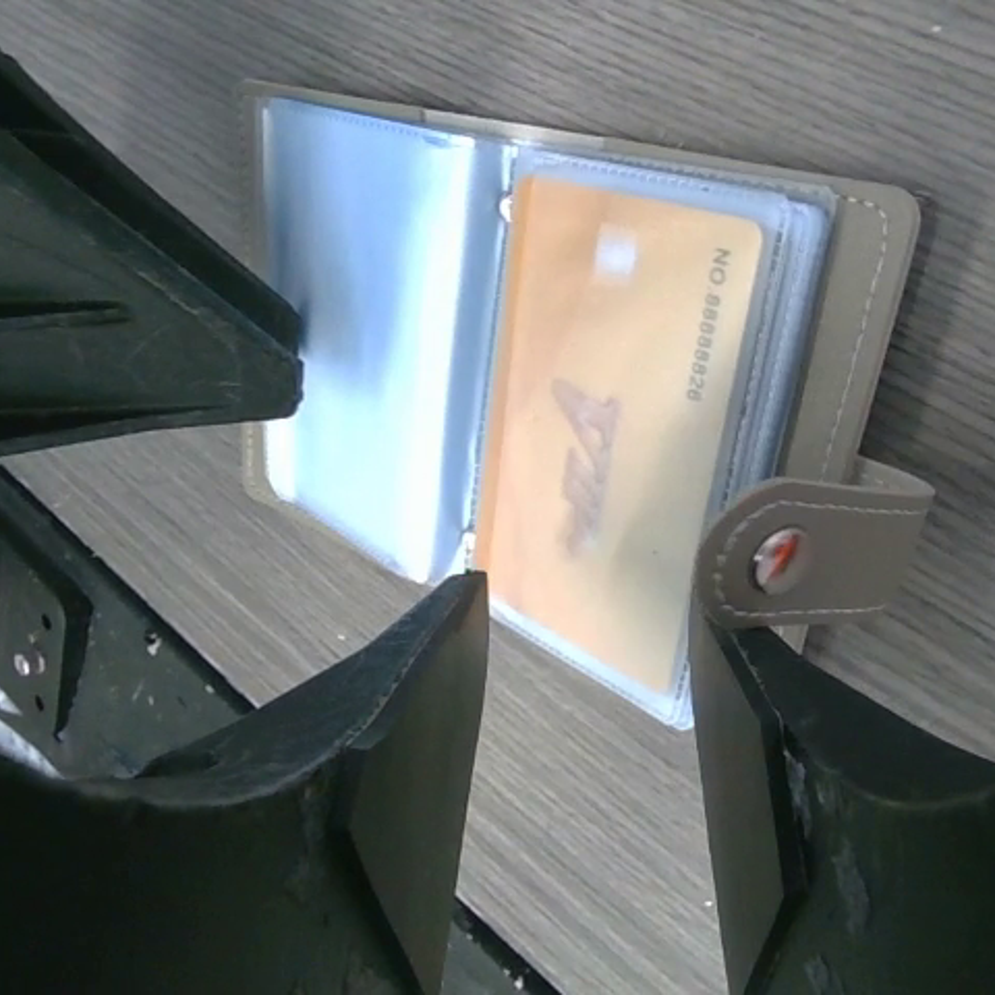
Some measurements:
**Question:** How much does the orange card measure along its longest side?
[a] 43 millimetres [b] 171 millimetres [c] 85 millimetres
**Answer:** c

**Question:** Looking at this photo, what's the depth of the orange card?
[a] 347 millimetres [b] 154 millimetres [c] 231 millimetres
**Answer:** b

